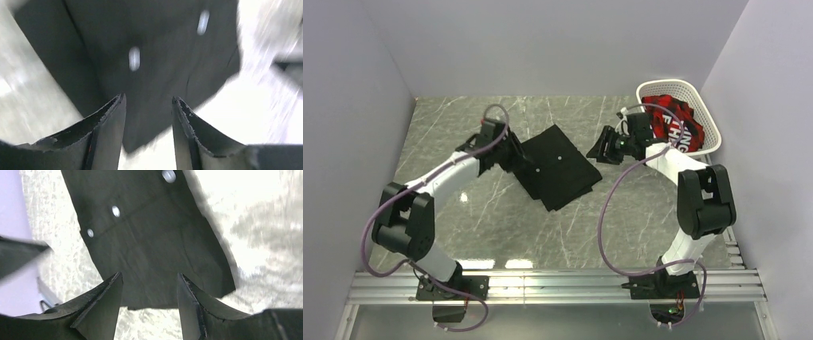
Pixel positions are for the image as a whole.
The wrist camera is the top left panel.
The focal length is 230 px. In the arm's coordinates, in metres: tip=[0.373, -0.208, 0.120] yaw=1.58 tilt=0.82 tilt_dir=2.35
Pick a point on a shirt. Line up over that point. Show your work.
Shirt: at (146, 20)
Going straight down, the gripper lands at: (95, 66)
Offset right in the image ≈ 0.057 m
Offset up in the image ≈ 0.040 m
Image right, in the arm's axes = (cos(yaw), sin(yaw)) = (cos(1.58), sin(1.58)) = (-0.009, 1.000)
Image up, in the arm's axes = (-sin(yaw), cos(yaw)) = (-1.000, -0.009)
Move = offset right × image right + offset up × image up = 0.057 × (-0.009, 1.000) + 0.040 × (-1.000, -0.009) = (-0.041, 0.057) m
Goal = tip + move = (0.373, -0.208) + (-0.041, 0.057) = (0.332, -0.151) m
Length of the move = √((-0.041)² + 0.057²) = 0.070 m
Lined up before moving (within 0.02 m)? 0.070 ≥ 0.02, so no
